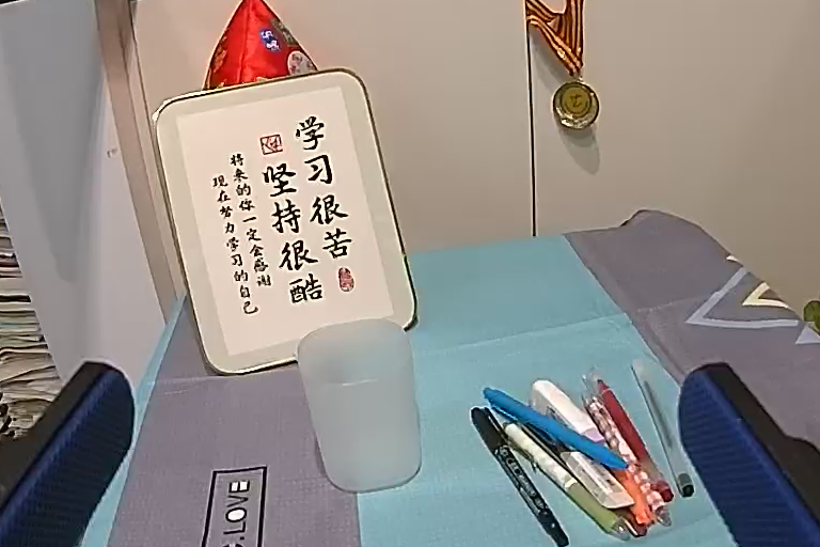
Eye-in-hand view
When the frosted white cup is pulled away from the medal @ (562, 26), which side of the frosted white cup goes first, right or left?

Left

If the wrist camera were rolled a half turn about its viewing axis before the shot, which side of the frosted white cup would the medal appear on, left or right?

Left

Would the medal have a smaller row number than the frosted white cup in an image array where row 0 is the top?

Yes

